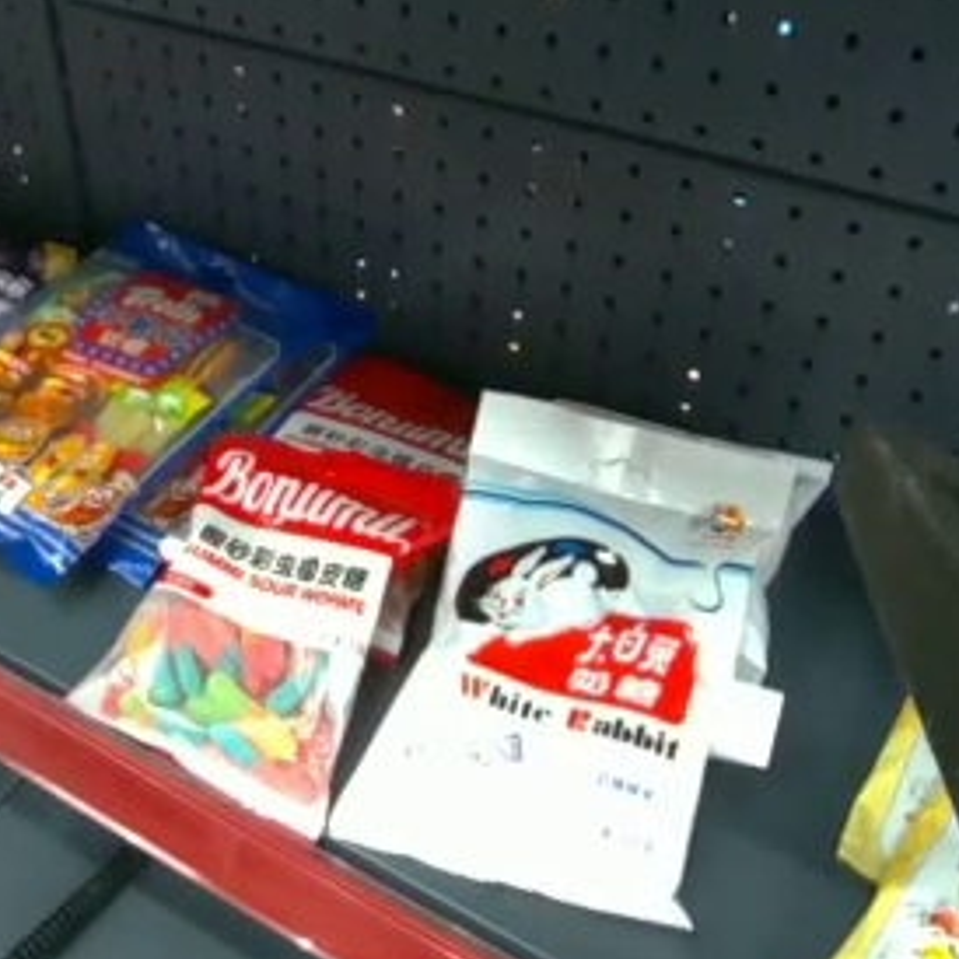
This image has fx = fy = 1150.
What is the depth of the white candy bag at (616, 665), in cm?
45.9
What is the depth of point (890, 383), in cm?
52.5
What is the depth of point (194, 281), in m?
0.667
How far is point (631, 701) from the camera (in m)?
0.458
